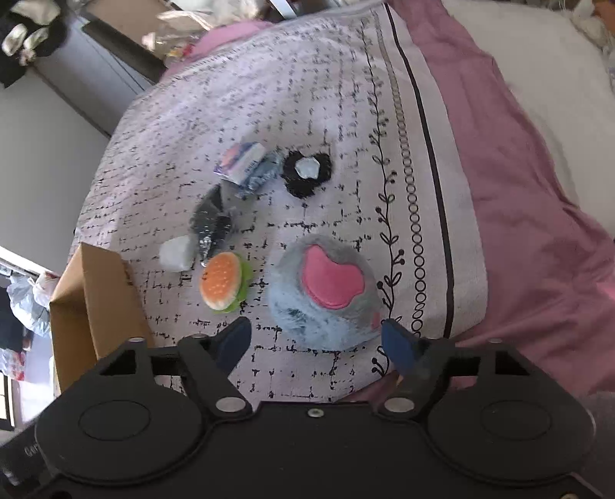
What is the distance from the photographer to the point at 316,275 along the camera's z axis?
199mm

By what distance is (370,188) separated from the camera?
0.29 meters

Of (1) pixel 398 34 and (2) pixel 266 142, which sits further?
(1) pixel 398 34

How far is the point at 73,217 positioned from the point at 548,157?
187.6cm

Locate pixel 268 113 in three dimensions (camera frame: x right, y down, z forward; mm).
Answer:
(-69, -202, 377)

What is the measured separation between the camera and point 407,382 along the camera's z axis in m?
0.07

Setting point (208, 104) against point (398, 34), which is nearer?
point (398, 34)

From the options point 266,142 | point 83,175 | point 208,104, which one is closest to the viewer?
point 266,142

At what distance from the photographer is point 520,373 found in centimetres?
6.3

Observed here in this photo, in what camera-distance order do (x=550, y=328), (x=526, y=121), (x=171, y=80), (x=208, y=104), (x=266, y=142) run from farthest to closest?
1. (x=171, y=80)
2. (x=208, y=104)
3. (x=266, y=142)
4. (x=526, y=121)
5. (x=550, y=328)

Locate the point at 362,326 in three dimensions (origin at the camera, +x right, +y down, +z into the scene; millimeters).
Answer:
(33, 51, 195)

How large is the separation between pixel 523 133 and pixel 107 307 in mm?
513

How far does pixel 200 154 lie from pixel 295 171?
19.2 centimetres

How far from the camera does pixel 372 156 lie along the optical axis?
302 mm

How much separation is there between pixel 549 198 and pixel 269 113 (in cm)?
36.7

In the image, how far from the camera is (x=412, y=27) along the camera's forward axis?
1.243 feet

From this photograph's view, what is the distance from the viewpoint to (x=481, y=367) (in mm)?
66

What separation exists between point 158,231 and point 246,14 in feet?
2.37

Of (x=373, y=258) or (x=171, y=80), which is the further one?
(x=171, y=80)

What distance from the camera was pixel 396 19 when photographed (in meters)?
0.40

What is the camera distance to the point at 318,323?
7.75 inches

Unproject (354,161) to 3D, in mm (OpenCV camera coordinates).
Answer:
(43, -102, 307)

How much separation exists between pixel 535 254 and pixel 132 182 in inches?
24.99
